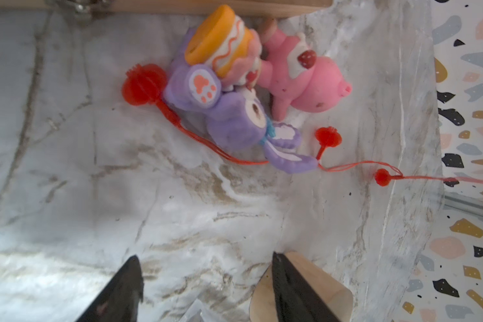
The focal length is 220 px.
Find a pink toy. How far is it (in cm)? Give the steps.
Position in the image: (304, 81)
Edge pixels: (259, 28), (319, 112)
Span in the image = sqrt((319 - 259)**2 + (112 - 28)**2) = 103 px
Physical span ~ 6.0 cm
Distance from the camera = focal length * physical span / span in the image = 220 * 6.0 / 103 = 12.8 cm
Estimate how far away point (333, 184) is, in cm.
22.0
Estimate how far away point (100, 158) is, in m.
0.100
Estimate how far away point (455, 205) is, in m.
0.569
